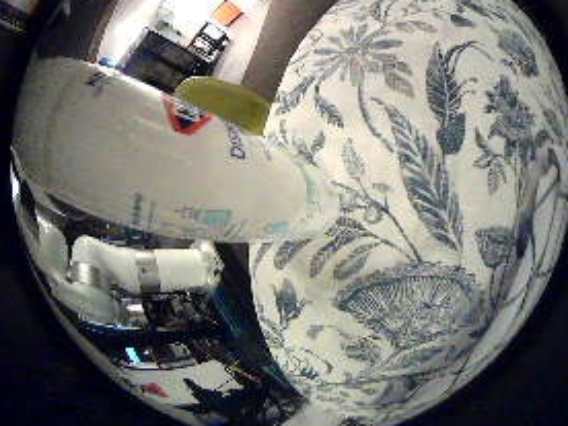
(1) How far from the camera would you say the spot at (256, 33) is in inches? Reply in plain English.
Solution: Approximately 54 inches.
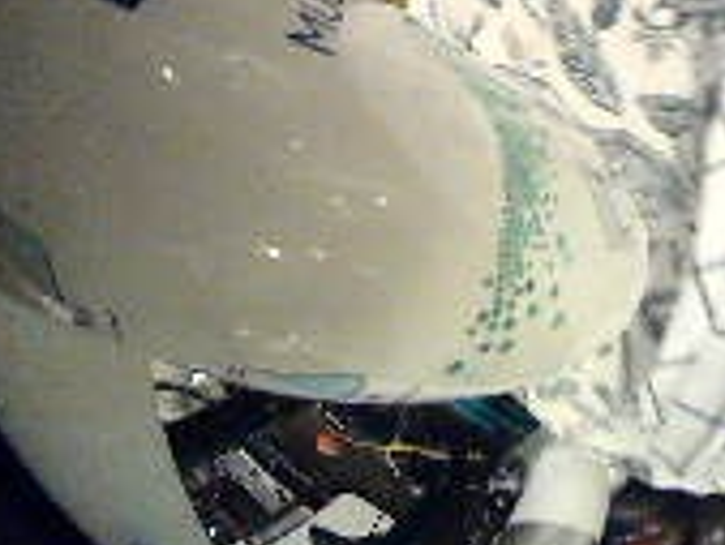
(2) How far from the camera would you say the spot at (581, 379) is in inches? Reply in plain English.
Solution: Approximately 10 inches.
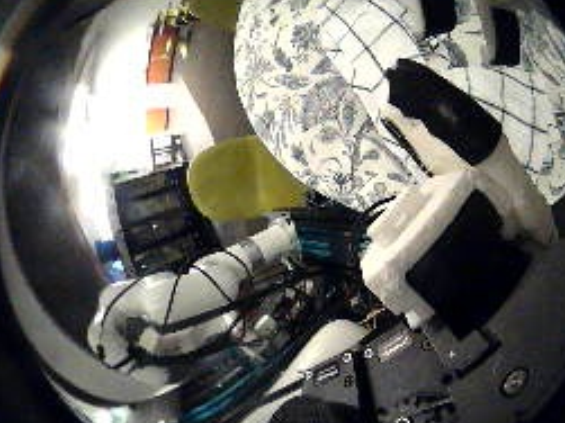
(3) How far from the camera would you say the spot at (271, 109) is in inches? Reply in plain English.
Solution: Approximately 15 inches.
